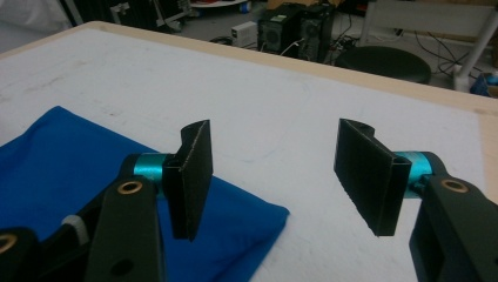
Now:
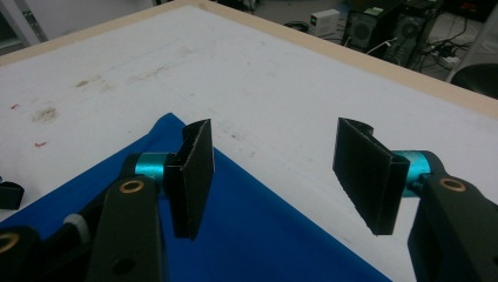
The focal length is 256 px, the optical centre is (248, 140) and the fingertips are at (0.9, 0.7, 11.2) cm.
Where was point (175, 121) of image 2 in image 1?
[63, 111]
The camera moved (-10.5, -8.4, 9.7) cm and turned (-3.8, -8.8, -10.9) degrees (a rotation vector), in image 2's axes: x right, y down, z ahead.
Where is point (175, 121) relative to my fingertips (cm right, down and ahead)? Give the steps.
In image 1: (63, 111)
Lens distortion: small
Corrected for the turn = (63, 111) rotated by (3.8, 8.8, 10.9) degrees = (124, 69)
Parallax in y = 69 − 121 = -52 px
Pixels from centre = 69 − 140 = -71 px
Depth = (focal length × move down − pixels from centre × move ahead) / parallax = (256 × (-8.4) − (-71) × 9.7) / (-52) = (-2150.4 − (-688.7)) / (-52) = -1461.7 / (-52) = 28.1 cm
Right of the camera = (x − centre x) × depth / focal length = (175 − 248) × 28.1 / 256 = -8.0 cm
Down from the camera = (y − centre y) × depth / focal length = (121 − 140) × 28.1 / 256 = -2.1 cm
Offset = (right, down, depth) − fingertips = (-8.0, -2.1, 28.1) − (0.9, 0.7, 11.2) = (-8.9, -2.8, 16.9) cm
Would the fingertips close on that exact spot? no
